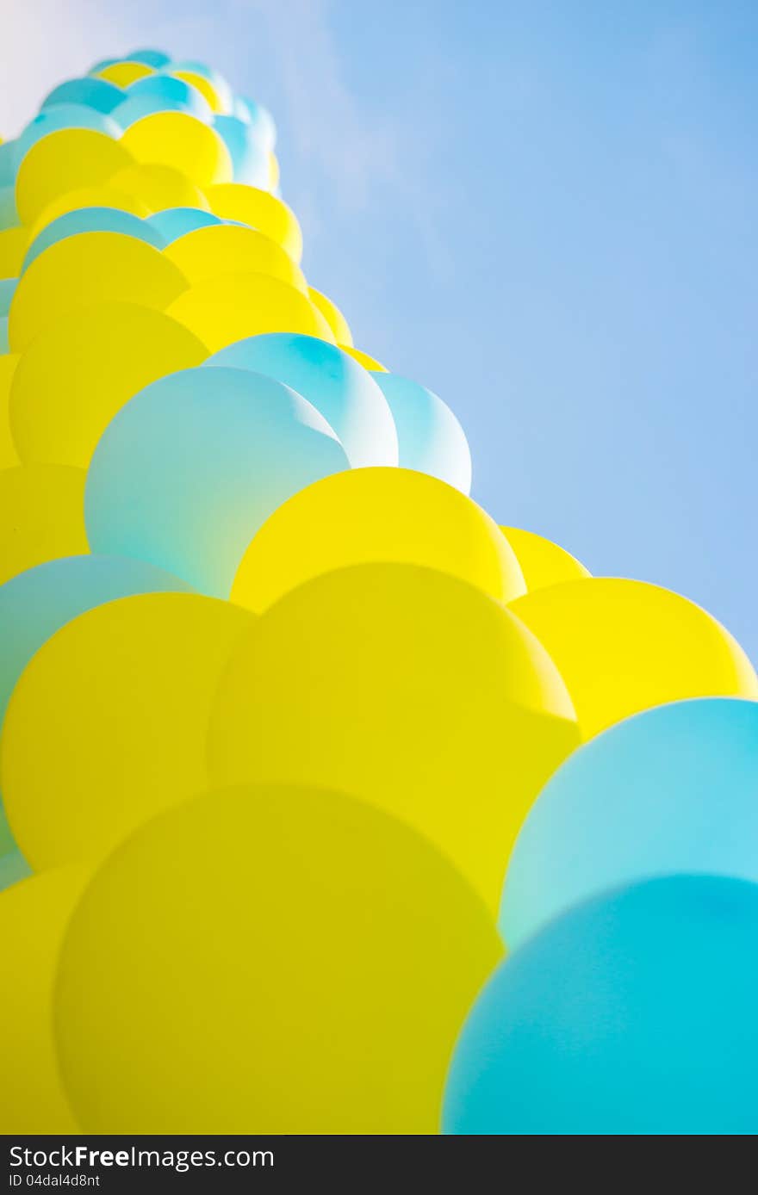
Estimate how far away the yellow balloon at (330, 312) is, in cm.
385.2
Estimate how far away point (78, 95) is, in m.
4.758
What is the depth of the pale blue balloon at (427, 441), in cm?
294.7
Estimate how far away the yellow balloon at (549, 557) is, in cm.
249.2
